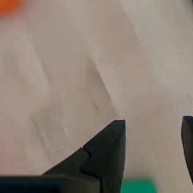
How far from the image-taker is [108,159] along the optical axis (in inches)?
2.66

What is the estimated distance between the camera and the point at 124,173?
219mm

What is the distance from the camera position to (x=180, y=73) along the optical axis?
8.48 inches

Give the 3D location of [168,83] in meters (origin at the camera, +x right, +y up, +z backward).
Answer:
(0.068, 0.013, -0.217)

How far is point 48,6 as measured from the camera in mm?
239

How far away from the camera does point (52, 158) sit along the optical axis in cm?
23.0

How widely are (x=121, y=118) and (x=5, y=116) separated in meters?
0.11

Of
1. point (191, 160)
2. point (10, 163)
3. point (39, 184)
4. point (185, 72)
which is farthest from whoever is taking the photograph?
point (10, 163)

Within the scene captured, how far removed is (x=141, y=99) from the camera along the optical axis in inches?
8.66

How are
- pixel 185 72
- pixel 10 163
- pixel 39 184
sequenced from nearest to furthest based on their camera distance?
pixel 39 184
pixel 185 72
pixel 10 163

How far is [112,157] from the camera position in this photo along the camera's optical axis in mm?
71

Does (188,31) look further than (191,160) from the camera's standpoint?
Yes

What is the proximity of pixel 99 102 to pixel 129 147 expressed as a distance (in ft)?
0.16

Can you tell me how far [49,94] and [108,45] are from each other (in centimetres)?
7.2

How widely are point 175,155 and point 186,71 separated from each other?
0.08 m

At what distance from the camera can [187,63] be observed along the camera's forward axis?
8.45 inches

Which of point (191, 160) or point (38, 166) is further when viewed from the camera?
point (38, 166)

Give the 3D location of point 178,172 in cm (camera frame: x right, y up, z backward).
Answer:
(7.5, -6.9, -21.1)

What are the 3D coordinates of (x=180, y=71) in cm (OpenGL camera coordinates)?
(7.9, 2.4, -21.5)

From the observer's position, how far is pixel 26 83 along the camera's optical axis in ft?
0.78

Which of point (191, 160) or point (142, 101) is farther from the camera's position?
point (142, 101)

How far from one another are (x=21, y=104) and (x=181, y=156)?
0.513 feet

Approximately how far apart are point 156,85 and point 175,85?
0.02 metres
